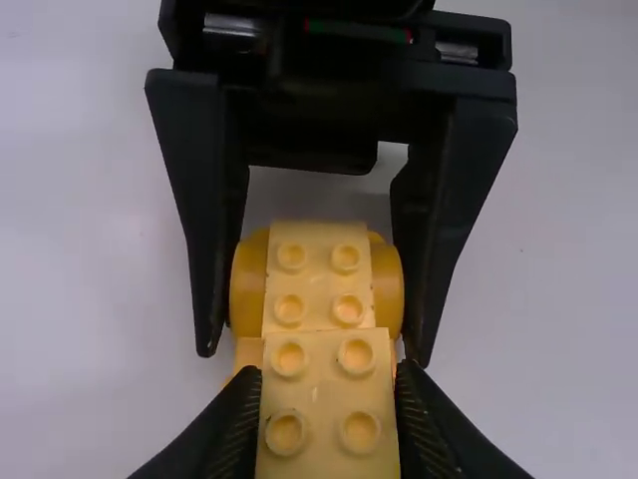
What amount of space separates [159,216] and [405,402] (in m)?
0.131

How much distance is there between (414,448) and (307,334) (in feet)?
0.128

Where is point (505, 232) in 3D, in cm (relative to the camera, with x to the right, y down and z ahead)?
(8.1, -0.5, 17.6)

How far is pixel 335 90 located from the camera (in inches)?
4.00

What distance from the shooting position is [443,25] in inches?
4.25

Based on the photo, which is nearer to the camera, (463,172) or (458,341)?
(463,172)

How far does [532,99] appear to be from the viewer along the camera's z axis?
224 mm

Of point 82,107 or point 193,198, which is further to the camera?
point 82,107

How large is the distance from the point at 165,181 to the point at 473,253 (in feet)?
0.461

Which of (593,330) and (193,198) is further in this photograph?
(593,330)

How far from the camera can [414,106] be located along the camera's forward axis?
0.352 ft

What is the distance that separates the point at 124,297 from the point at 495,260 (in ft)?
0.500

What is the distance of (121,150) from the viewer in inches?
7.20

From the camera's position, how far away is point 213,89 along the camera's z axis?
0.320 feet

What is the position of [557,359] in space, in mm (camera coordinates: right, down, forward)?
(88, 45, 148)

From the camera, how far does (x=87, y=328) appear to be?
0.463 feet

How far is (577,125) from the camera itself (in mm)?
215

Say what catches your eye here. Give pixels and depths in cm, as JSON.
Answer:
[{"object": "yellow blocks", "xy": [324, 394], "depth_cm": 9.7}]
